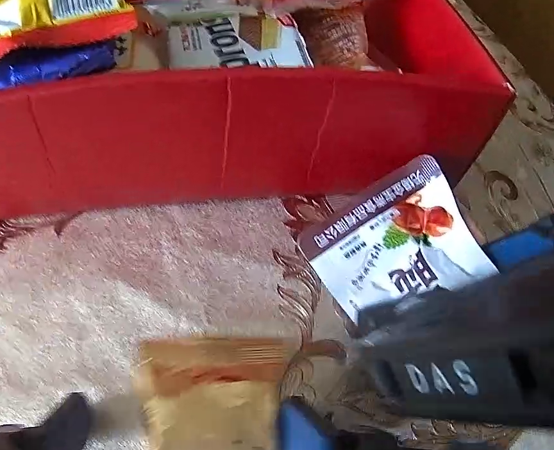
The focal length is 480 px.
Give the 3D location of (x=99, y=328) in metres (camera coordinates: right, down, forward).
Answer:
(-0.064, 0.037, 0.164)

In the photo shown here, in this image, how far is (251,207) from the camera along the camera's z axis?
8.02 inches

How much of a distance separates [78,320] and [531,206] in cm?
23.0

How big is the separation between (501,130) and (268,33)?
0.500ft

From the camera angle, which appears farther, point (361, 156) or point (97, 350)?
point (361, 156)

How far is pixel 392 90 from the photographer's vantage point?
162 millimetres

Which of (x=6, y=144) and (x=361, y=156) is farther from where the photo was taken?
(x=361, y=156)

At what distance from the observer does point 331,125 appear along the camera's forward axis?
17.3 centimetres

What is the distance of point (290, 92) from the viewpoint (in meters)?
0.156

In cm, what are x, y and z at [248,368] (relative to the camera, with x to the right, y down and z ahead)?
(-0.9, 4.6, 15.0)

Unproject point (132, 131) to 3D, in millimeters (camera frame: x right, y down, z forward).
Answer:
(-48, -33, 158)

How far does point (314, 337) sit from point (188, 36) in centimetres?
14.2

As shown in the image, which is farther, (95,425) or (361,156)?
(361,156)

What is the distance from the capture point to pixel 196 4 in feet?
0.815

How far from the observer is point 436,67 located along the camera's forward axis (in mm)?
221

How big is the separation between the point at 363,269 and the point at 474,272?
43mm

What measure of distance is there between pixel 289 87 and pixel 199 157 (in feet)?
0.146

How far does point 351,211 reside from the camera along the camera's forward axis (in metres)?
0.188

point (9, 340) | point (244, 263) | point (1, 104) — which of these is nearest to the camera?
point (1, 104)

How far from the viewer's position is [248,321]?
17.6 centimetres

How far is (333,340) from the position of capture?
0.177 metres

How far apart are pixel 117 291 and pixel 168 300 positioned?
0.020 metres

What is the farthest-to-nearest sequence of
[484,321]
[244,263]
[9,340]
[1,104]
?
[244,263]
[9,340]
[1,104]
[484,321]
